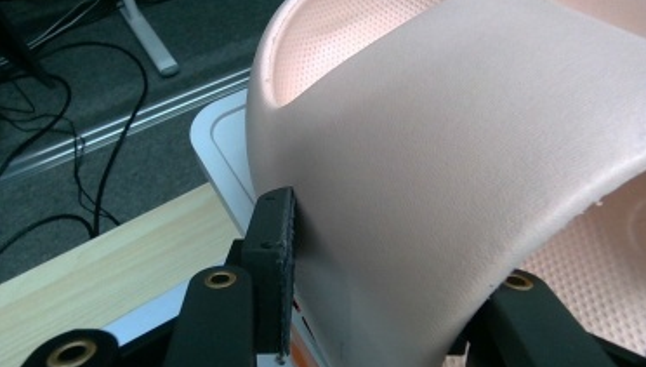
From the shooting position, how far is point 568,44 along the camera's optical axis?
7.4 centimetres

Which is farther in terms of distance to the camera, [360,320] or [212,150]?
[212,150]

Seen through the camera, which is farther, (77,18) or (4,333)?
(77,18)

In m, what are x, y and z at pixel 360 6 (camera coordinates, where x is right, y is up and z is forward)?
(0.016, 0.075, 0.163)

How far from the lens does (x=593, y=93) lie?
0.065 metres

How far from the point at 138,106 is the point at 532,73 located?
141.4cm

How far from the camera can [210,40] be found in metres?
1.488

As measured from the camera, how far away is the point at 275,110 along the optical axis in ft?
0.405

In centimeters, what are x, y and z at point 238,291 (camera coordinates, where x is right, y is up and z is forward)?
(-1.5, -1.9, 6.5)

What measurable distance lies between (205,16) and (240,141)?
1614 millimetres

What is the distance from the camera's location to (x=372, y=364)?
3.10 inches

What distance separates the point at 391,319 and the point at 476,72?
2.06 inches

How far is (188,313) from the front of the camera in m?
0.058

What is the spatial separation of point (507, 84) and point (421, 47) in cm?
2.5

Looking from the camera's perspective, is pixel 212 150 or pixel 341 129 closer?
pixel 341 129

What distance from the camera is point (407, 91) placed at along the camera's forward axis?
8.5 centimetres

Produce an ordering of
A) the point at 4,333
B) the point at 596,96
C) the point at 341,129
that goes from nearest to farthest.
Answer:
the point at 596,96, the point at 341,129, the point at 4,333

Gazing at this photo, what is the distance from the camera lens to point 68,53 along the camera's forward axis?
55.57 inches

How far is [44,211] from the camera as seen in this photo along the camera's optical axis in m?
1.067

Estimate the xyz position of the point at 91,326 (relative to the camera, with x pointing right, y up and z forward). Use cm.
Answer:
(-19.5, -12.0, 30.5)

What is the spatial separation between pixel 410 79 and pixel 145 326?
0.289 meters

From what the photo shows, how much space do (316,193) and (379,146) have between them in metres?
0.020

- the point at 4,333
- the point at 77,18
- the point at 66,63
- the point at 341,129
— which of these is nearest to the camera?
the point at 341,129
